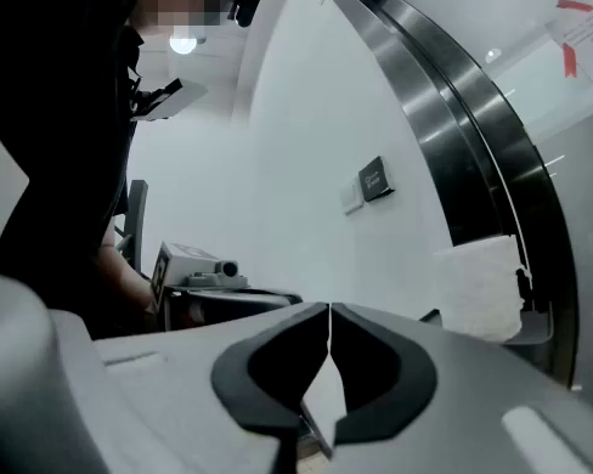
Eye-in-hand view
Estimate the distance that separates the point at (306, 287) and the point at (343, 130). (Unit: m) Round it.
0.67 m.
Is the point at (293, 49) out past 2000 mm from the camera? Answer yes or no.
No.
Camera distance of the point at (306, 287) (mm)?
837 mm.
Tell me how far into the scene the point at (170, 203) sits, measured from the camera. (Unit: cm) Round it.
245 cm.
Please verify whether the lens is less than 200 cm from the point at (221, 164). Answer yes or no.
No.
